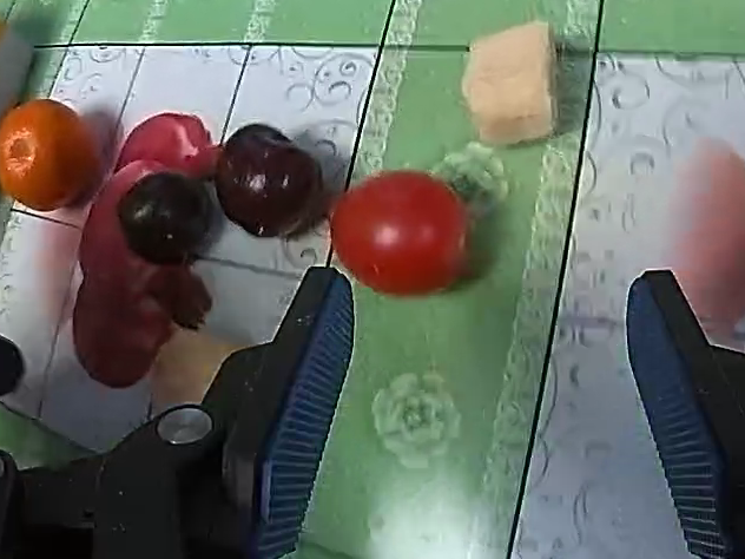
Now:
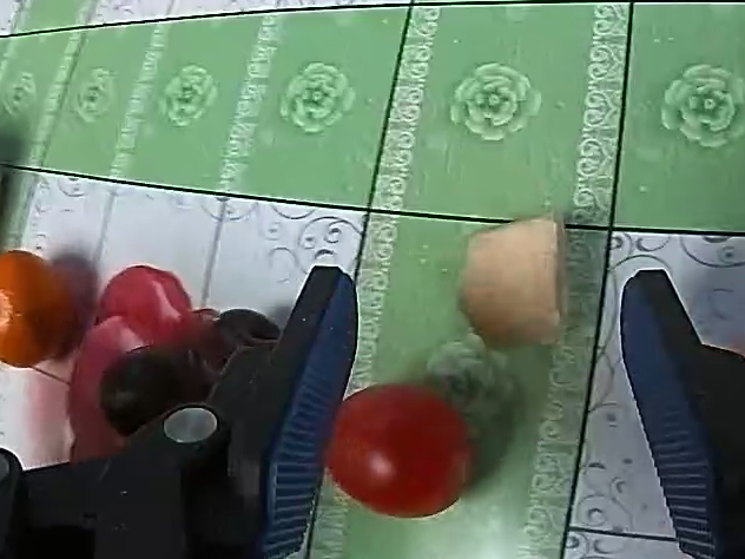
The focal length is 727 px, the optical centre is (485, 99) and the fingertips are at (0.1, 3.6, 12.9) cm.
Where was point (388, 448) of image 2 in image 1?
[395, 225]
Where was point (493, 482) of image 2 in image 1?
[488, 270]
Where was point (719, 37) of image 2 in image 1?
out of view
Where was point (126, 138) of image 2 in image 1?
[158, 8]
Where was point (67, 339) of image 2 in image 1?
[86, 186]
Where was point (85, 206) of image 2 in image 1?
[113, 69]
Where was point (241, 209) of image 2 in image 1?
[264, 54]
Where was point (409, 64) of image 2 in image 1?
out of view
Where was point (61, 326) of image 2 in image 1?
[82, 172]
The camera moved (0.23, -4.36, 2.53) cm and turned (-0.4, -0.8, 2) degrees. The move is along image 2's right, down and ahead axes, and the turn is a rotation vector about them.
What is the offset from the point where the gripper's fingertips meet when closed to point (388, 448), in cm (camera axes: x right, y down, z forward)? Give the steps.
Same point in image 1: (395, 225)
Lens distortion: too large to triangulate
Depth by eye ≈ 12.9 cm
Right of the camera ≈ -1.9 cm
Down from the camera ≈ 6.8 cm
Offset = (right, down, depth) - fingertips = (-1.9, 6.8, 12.9) - (0.1, 3.6, 12.9) = (-2.0, 3.2, 0.0) cm
Is that point where the fingertips would close? no
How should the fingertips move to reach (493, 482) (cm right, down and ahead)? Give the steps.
Same point in image 1: (488, 270)
Lens distortion: too large to triangulate
Depth by eye ≈ 14.5 cm
Right of the camera ≈ 0.2 cm
Down from the camera ≈ 8.5 cm
Offset = (right, down, depth) - fingertips = (0.2, 8.5, 14.5) - (0.1, 3.6, 12.9) = (0.1, 4.9, 1.6) cm
Is that point where the fingertips would close? no
